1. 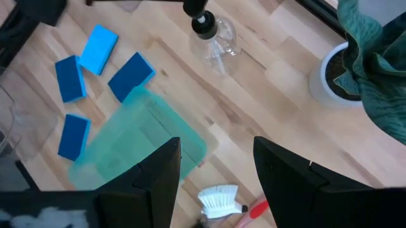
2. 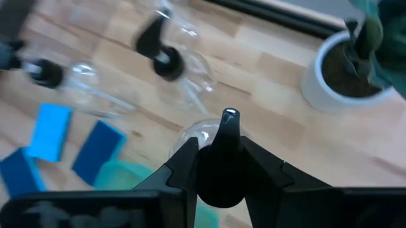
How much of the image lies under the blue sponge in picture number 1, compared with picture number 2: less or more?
more

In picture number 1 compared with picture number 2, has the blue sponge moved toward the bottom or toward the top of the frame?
toward the top

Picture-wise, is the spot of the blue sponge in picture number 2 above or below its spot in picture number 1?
below

